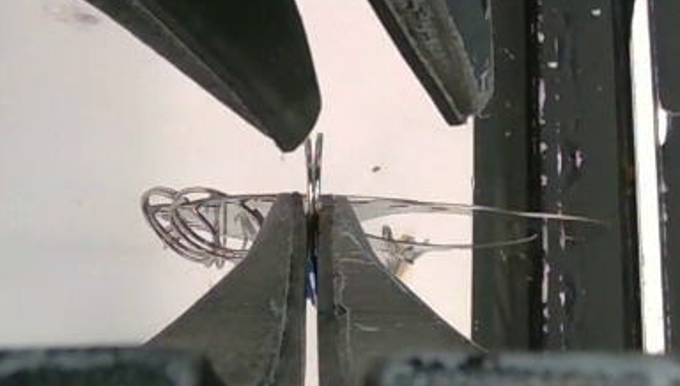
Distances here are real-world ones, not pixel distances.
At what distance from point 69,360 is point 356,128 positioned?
0.403 metres

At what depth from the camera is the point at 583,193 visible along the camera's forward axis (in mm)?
406

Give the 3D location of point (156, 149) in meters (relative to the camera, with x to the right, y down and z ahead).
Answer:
(-0.110, -0.027, 0.453)

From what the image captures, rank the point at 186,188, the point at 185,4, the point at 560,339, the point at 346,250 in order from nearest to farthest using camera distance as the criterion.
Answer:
the point at 185,4, the point at 346,250, the point at 560,339, the point at 186,188

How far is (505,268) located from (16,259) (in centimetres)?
28.6

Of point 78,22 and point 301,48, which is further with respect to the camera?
point 78,22

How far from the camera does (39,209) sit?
45.9 centimetres

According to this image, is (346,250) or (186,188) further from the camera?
(186,188)

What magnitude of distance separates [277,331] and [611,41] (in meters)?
0.378

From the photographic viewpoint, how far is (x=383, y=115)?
433 millimetres

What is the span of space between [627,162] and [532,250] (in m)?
0.069

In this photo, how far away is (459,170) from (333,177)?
2.76 inches

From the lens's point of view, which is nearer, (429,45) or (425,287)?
(429,45)

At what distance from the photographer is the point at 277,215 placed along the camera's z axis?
131mm

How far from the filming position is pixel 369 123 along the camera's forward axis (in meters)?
0.434

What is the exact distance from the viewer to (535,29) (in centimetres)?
42.5

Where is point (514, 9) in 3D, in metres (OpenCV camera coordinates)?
(0.102, -0.108, 0.439)

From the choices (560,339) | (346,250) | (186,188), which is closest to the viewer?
(346,250)

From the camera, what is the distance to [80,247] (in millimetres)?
452

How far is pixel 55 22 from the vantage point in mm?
475

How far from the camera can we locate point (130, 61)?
0.464m

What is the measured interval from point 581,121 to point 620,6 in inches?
2.72

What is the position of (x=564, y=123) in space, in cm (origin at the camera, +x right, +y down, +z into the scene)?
(12.1, -3.9, 41.3)
